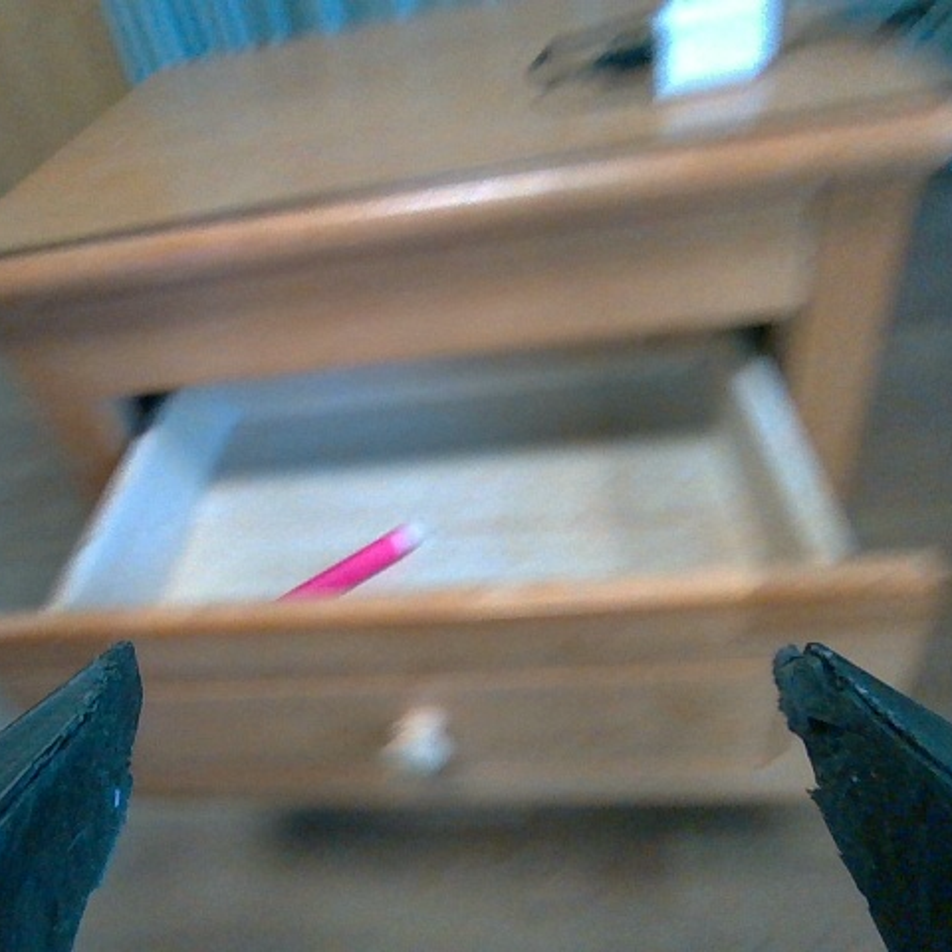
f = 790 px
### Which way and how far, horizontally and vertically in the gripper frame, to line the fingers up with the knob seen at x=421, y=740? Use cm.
0.5 right / 18.2 down

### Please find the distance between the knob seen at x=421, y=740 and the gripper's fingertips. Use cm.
23.6

